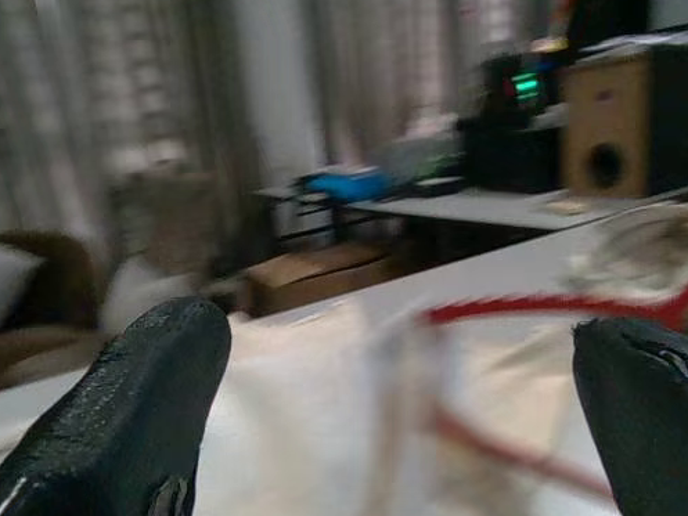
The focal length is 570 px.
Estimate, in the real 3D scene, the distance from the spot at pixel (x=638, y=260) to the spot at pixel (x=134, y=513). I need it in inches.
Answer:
29.8
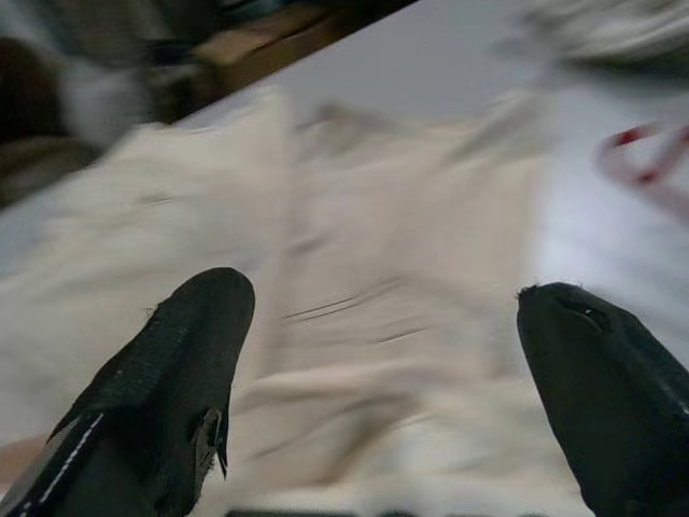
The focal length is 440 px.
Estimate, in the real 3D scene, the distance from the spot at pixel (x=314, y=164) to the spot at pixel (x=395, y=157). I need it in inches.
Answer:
3.0
